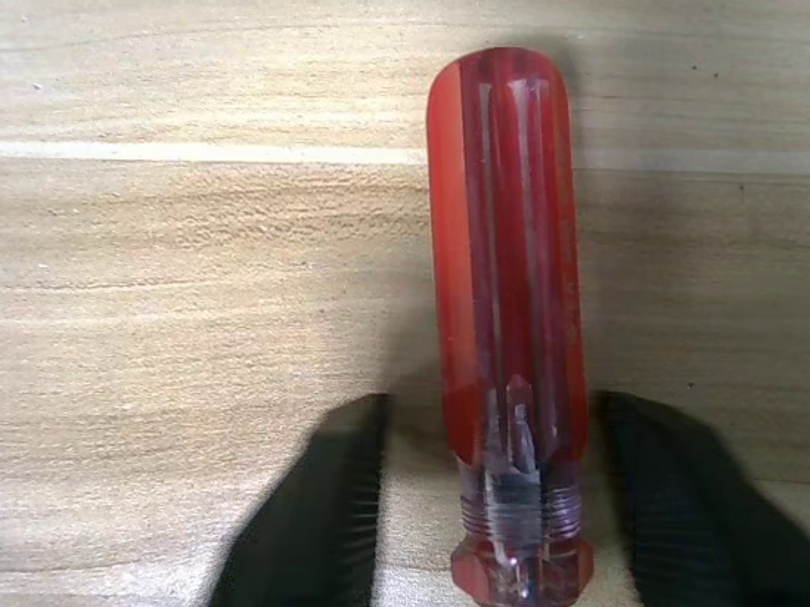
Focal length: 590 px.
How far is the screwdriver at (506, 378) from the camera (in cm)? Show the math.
Physical size ≈ 2.2 cm
Endpoints: (443, 382), (584, 374)
Size in pixels = √((584 − 443)² + (382 − 374)²) = 141 px
Depth = focal length × physical size / size in pixels = 590 × 2.2 / 141 = 9.2 cm
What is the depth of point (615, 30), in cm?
10.0
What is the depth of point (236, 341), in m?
0.106
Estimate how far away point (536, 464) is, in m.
0.089
